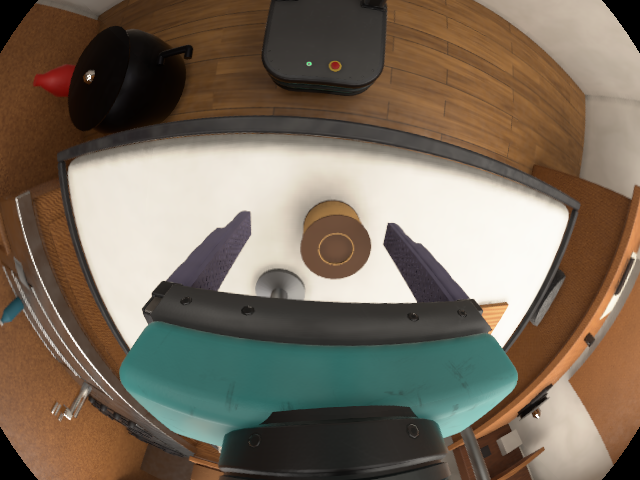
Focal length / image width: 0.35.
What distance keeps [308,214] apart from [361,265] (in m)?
0.09

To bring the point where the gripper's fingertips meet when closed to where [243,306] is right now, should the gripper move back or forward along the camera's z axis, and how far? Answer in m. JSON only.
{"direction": "back", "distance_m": 0.137}

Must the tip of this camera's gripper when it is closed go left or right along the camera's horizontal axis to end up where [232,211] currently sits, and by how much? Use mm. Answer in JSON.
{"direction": "left", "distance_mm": 109}

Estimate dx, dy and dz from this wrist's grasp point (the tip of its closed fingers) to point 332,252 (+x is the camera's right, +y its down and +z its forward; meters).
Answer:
(0.014, 0.024, 0.019)

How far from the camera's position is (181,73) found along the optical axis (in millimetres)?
768

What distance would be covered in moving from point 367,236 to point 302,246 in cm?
6.5

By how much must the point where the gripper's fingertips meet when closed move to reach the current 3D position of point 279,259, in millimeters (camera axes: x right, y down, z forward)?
(-53, 37, 87)

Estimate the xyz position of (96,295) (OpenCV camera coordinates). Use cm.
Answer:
(-51.4, 12.8, 31.7)

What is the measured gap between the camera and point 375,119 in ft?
3.23

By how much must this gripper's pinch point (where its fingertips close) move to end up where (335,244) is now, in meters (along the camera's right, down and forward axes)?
(0.016, 0.016, 0.016)

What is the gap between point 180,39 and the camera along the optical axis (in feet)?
2.34

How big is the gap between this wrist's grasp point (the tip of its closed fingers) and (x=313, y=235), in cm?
1.2

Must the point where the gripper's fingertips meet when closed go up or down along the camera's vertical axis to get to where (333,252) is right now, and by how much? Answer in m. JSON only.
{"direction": "down", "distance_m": 0.024}

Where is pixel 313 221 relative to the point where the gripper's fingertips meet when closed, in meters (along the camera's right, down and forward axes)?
(-0.006, -0.007, 0.012)

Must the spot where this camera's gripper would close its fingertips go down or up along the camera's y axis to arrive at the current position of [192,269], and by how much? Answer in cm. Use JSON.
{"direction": "down", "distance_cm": 2.7}

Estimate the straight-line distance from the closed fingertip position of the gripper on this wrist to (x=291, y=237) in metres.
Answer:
0.08

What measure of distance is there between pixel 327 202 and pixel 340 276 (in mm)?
86

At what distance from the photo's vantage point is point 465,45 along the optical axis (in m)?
0.75

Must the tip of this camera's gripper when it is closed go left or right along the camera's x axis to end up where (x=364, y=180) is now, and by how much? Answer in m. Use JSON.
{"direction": "right", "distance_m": 0.053}

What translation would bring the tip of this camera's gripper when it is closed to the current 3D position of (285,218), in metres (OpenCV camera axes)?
(-0.042, -0.015, 0.063)
